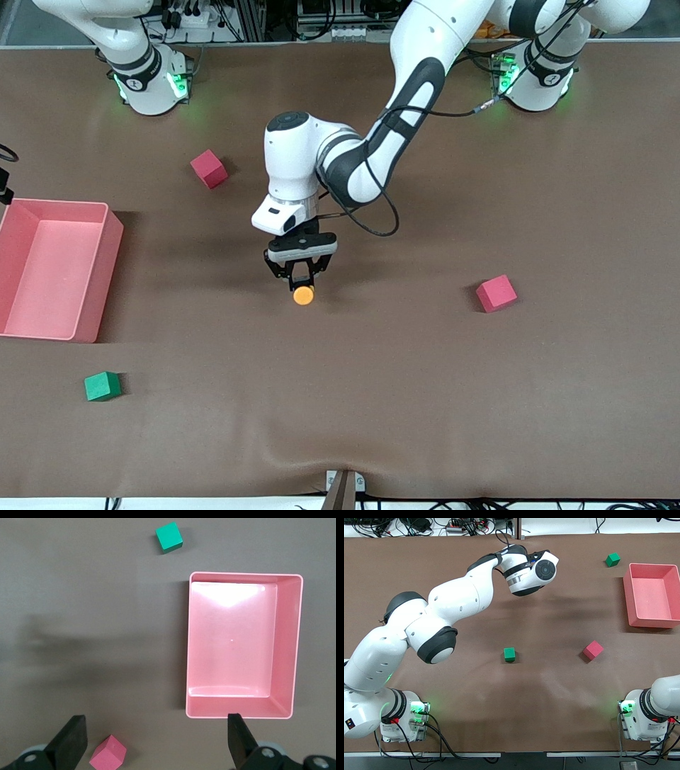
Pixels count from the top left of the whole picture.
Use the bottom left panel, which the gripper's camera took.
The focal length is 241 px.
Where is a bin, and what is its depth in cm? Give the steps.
Pixel: (294, 648)
Edge pixels: (187, 644), (297, 647)
Apparent span = √((297 - 187)² + (647 - 644)²) = 110 px
Actual span ≈ 25.8 cm
Depth = focal length · actual span / apparent span = 241 · 25.8 / 110 = 56.5 cm
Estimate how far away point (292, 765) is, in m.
0.103
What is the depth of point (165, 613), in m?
0.613
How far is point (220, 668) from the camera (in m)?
0.630
